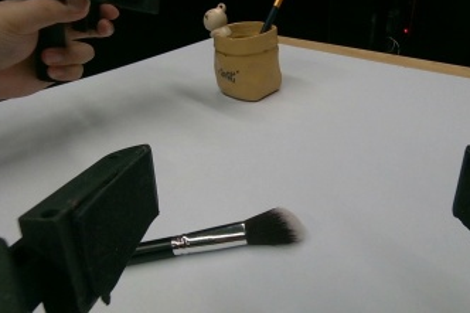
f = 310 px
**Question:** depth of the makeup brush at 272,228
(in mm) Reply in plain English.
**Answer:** The makeup brush at 272,228 sits about 190 mm away.

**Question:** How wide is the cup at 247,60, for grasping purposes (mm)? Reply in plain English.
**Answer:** It's about 77 mm across.

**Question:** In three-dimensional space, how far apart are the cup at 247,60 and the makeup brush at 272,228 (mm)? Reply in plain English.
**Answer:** ~214 mm

